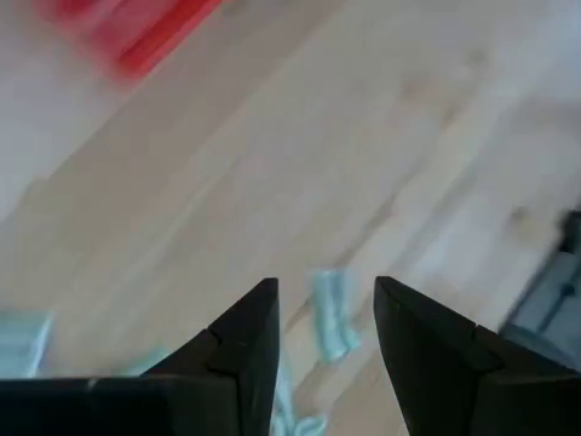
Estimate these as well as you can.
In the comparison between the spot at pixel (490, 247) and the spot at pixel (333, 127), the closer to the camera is the spot at pixel (333, 127).
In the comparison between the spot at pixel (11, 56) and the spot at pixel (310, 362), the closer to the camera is the spot at pixel (11, 56).
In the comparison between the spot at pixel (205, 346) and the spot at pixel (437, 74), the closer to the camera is the spot at pixel (205, 346).
